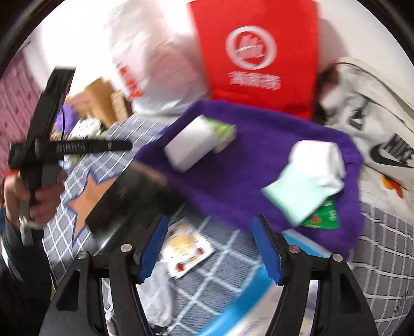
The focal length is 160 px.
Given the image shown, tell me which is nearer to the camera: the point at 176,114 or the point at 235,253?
the point at 235,253

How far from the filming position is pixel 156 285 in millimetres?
164

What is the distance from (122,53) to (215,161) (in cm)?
31.3

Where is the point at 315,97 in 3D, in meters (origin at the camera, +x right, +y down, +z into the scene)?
(0.198, -0.148, 0.227)

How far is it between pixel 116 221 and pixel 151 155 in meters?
0.136

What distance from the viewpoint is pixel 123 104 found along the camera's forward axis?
673 mm

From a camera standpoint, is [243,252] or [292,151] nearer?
[243,252]

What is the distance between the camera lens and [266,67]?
21.6 cm

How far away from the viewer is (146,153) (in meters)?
0.257

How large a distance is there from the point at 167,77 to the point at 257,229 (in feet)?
1.100

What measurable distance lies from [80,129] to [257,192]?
149.4 cm

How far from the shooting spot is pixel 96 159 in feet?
1.138

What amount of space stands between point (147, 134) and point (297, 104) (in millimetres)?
332

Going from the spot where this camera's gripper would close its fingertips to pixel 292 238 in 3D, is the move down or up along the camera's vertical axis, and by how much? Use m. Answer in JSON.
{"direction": "down", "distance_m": 0.019}

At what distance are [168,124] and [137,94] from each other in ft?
0.368

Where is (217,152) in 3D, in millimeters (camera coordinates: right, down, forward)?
(11, -39, 270)

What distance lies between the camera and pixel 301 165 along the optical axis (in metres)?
0.189

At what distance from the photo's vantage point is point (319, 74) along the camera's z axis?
0.224m

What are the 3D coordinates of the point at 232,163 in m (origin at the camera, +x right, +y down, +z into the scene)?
(0.035, -0.020, 0.253)

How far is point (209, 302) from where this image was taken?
0.473 ft

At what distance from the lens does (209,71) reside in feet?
0.952

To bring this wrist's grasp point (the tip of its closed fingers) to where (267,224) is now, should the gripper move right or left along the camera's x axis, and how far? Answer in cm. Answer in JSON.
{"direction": "right", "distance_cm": 3.5}

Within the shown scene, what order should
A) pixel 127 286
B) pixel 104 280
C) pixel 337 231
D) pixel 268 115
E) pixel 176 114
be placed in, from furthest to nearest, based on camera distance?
pixel 176 114 > pixel 268 115 > pixel 104 280 > pixel 337 231 > pixel 127 286

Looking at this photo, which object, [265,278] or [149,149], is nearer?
[265,278]

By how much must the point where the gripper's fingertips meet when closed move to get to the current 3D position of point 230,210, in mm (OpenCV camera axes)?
(22, 2, 47)

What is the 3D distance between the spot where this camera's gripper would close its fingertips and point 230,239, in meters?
0.076

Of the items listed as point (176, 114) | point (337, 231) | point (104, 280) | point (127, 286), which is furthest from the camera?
point (176, 114)
